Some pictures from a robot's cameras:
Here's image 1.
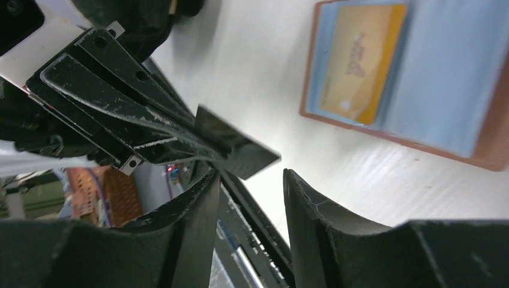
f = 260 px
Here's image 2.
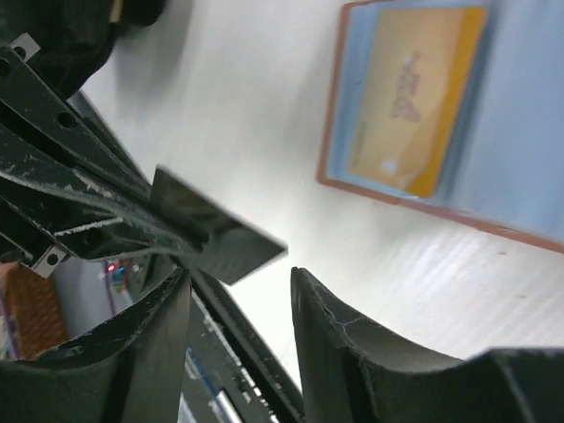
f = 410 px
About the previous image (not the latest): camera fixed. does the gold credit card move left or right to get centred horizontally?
left
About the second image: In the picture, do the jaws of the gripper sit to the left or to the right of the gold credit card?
left
